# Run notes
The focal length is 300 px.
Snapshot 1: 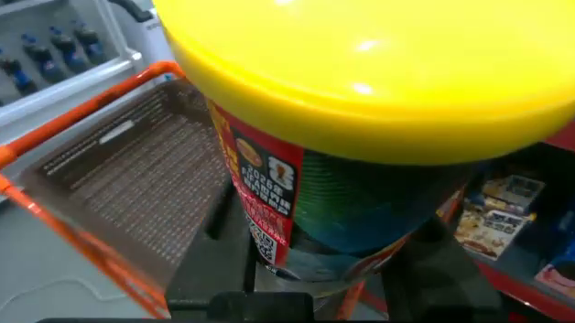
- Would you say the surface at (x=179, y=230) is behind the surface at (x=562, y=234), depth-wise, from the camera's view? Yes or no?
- no
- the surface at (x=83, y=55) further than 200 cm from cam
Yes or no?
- no
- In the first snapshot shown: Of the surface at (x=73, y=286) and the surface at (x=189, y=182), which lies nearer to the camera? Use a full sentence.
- In the comparison between the surface at (x=73, y=286) and the surface at (x=189, y=182), the closer to the camera is the surface at (x=189, y=182).
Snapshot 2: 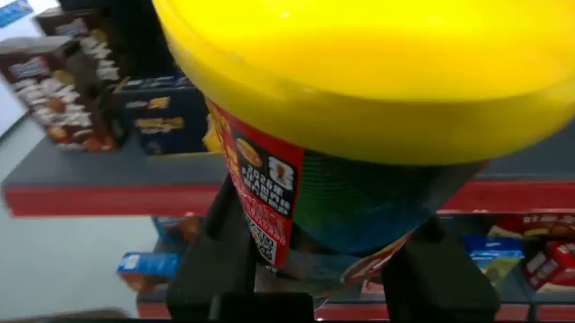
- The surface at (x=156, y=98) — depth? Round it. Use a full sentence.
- In this image, the depth of the surface at (x=156, y=98) is roughly 35 cm.
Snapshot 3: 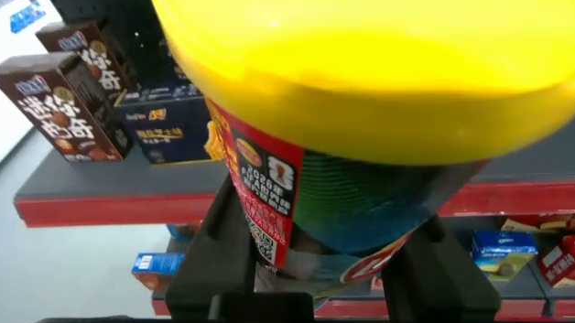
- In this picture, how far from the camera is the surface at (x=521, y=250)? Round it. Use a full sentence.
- The surface at (x=521, y=250) appears at a camera distance of 57 cm.
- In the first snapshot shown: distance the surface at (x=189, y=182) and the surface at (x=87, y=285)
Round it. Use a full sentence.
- A string stretched from the surface at (x=189, y=182) to the surface at (x=87, y=285) would measure 87 cm.
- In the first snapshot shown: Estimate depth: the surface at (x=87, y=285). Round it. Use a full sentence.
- Looking through the camera, the surface at (x=87, y=285) is about 110 cm away.
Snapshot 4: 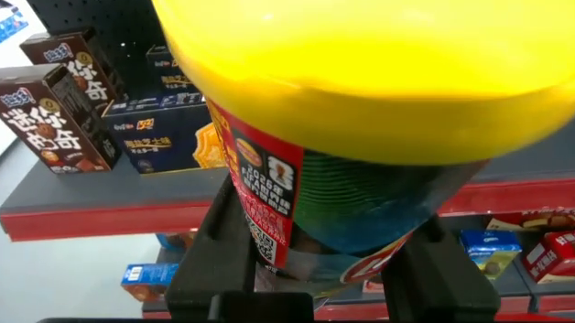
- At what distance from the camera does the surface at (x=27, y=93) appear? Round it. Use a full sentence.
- The surface at (x=27, y=93) lies at roughly 35 cm from the camera.
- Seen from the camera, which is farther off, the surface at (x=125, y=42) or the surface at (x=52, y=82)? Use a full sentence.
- Of the surface at (x=125, y=42) and the surface at (x=52, y=82), the camera is farther from the surface at (x=125, y=42).
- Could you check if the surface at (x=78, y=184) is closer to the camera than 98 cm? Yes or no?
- yes
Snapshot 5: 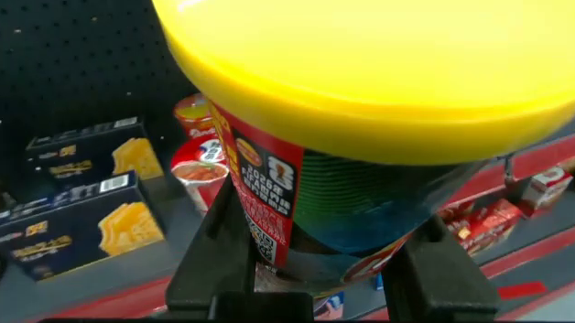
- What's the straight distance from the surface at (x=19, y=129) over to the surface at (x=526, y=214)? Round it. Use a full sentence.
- The actual distance between the surface at (x=19, y=129) and the surface at (x=526, y=214) is close to 120 cm.
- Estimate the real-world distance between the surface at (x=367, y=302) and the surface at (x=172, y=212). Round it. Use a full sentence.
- The straight-line distance between the surface at (x=367, y=302) and the surface at (x=172, y=212) is 53 cm.
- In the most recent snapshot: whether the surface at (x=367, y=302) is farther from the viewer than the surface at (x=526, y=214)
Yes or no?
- no
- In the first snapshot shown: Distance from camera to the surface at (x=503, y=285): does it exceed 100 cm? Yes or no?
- no
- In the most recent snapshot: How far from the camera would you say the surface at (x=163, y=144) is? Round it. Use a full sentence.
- Seen from the camera, the surface at (x=163, y=144) lies at a depth of 56 cm.
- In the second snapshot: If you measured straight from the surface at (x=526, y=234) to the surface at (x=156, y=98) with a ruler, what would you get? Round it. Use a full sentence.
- The 3D distance between the surface at (x=526, y=234) and the surface at (x=156, y=98) comes to 83 cm.
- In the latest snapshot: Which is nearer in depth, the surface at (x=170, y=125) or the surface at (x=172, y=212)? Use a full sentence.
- Of the surface at (x=170, y=125) and the surface at (x=172, y=212), the camera is closer to the surface at (x=172, y=212).
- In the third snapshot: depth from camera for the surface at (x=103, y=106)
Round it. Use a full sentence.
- From the lens, the surface at (x=103, y=106) is about 40 cm away.
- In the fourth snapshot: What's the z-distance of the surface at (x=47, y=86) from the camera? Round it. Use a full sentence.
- The surface at (x=47, y=86) appears at a camera distance of 34 cm.
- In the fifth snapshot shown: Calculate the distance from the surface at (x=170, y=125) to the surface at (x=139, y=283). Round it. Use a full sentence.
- The surface at (x=170, y=125) and the surface at (x=139, y=283) sit about 29 cm from each other.
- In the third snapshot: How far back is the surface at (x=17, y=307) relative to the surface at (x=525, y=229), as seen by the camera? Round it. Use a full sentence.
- Subtracting the depth of the surface at (x=525, y=229) from that of the surface at (x=17, y=307) gives 44 cm.
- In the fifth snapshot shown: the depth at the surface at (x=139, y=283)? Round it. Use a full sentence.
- The surface at (x=139, y=283) has a depth from the camera of 37 cm.
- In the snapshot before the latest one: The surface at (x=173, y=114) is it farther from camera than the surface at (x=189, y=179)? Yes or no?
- no
